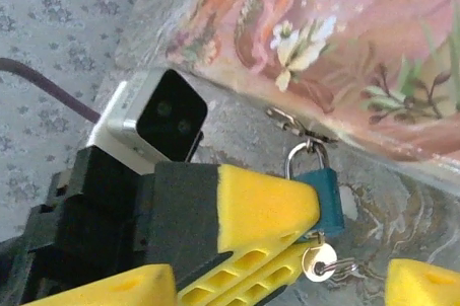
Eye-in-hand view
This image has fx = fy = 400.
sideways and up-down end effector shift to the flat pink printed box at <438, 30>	0.043 m right / 0.051 m up
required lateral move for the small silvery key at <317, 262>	right
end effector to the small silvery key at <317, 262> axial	0.051 m
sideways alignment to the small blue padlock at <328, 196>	0.020 m right
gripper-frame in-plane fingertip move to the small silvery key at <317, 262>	0.015 m right / 0.042 m down
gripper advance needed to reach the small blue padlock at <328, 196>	0.060 m
